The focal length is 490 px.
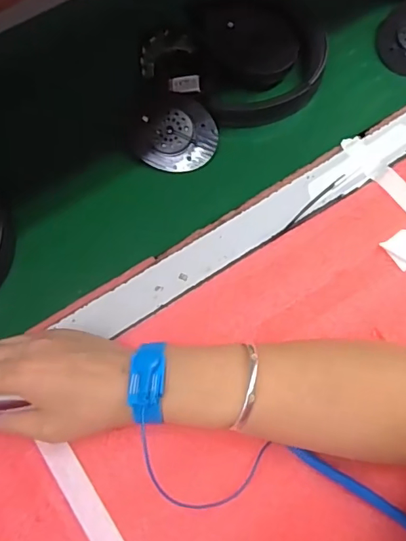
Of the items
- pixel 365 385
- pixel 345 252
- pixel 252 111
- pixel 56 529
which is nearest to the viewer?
pixel 365 385

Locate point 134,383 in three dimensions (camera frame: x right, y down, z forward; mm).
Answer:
(-44, 74, 318)

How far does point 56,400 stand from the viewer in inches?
12.88

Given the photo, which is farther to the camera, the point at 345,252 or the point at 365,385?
the point at 345,252

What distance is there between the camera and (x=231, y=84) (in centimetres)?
45.9

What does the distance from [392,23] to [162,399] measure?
0.43 metres

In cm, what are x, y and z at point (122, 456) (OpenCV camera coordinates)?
(-5.9, 13.7, 35.7)

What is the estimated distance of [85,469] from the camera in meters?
0.35

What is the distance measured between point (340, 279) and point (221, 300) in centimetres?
10.0

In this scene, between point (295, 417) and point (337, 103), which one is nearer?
point (295, 417)

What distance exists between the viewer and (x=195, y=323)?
0.40 metres

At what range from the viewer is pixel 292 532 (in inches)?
13.16

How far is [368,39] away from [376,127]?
106mm

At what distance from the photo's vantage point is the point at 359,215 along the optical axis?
41.6 cm

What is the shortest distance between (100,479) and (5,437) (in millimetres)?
79

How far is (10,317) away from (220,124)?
0.834 ft

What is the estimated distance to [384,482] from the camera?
343 mm

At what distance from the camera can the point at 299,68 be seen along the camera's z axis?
473 mm

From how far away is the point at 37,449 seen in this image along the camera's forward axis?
36.1 cm

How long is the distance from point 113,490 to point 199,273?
180 millimetres

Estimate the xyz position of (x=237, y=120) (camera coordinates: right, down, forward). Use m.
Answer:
(0.033, -0.141, 0.458)

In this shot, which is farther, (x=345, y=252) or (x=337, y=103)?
(x=337, y=103)

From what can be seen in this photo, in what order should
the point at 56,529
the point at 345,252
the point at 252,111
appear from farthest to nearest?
1. the point at 252,111
2. the point at 345,252
3. the point at 56,529
